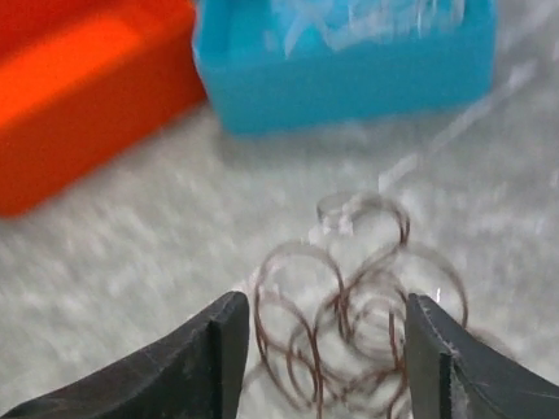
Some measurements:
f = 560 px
the orange tray at [40, 71] left-right offset:
Left: 0.241 m
fingertips to the orange tray at [40, 71] along approach axis:
0.308 m
